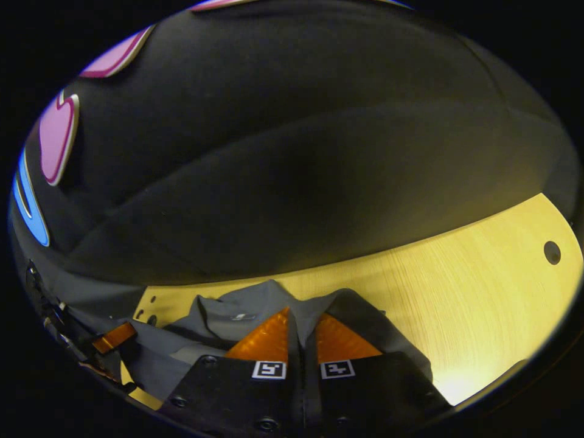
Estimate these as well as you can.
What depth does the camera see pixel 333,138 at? around 128 millimeters
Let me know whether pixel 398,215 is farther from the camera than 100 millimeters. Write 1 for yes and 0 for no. 1
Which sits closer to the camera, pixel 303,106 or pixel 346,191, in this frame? pixel 303,106
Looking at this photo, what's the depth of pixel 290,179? around 155 millimeters
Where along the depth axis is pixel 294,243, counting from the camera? around 233 millimeters
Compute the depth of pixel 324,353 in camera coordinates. around 80 millimeters
